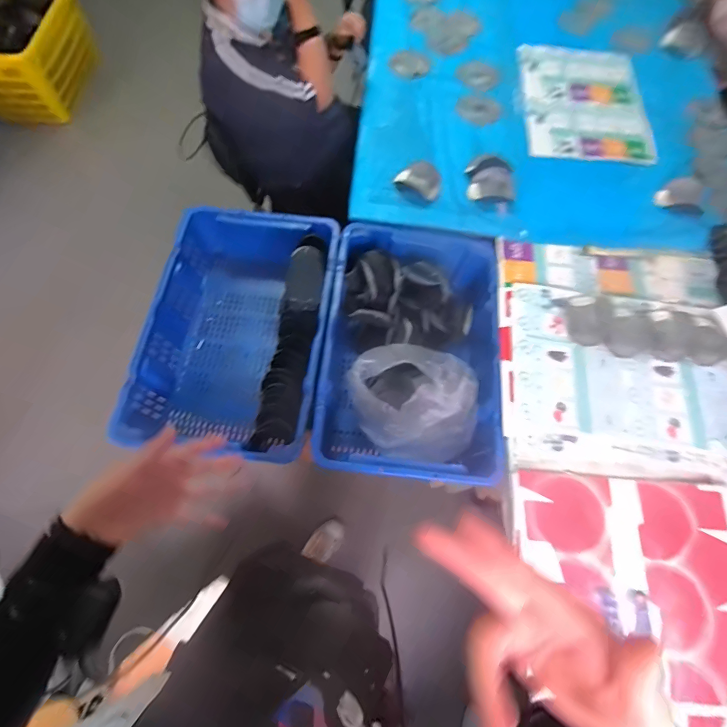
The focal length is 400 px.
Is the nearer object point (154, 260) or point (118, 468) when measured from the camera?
point (118, 468)

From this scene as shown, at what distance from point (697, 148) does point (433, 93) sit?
0.928 metres

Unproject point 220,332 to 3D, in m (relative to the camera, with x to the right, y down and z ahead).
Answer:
(-0.423, -0.091, 1.179)

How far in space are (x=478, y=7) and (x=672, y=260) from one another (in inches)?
54.50

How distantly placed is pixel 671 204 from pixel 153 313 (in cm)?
151.0

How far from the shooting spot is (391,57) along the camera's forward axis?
4.689ft

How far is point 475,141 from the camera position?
126.9 centimetres

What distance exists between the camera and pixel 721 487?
2.962 feet

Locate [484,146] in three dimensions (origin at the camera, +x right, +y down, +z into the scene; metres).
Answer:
(0.384, -0.688, 1.263)

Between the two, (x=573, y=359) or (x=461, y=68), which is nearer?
(x=573, y=359)

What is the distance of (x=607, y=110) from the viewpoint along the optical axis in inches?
54.29

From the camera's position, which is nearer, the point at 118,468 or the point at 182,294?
the point at 118,468

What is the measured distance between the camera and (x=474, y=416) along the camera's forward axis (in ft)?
3.296

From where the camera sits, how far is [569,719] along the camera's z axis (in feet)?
0.833

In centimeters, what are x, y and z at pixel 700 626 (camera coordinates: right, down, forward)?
(66.2, 51.6, 78.4)

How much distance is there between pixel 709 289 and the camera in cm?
111.5

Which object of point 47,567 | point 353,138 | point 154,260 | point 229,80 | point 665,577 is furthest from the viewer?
point 154,260

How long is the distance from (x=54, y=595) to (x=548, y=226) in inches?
52.47

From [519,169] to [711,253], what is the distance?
1.961 feet

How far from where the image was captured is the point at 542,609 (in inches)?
9.87

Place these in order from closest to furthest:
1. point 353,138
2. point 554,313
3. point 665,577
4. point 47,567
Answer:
point 47,567
point 665,577
point 554,313
point 353,138

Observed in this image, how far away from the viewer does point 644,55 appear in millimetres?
1555

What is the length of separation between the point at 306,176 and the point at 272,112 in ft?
0.678
